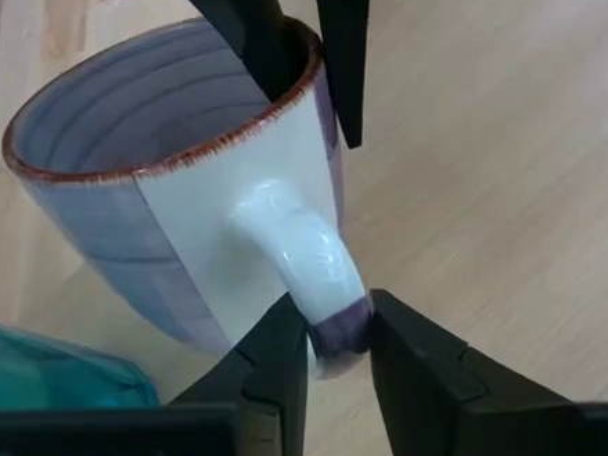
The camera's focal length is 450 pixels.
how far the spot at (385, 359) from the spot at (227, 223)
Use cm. Around 4.6 centimeters
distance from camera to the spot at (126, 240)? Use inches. Around 4.1 inches
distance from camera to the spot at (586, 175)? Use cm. Around 20.0 centimeters
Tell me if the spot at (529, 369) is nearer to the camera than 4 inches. No
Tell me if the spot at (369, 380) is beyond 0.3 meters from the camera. No
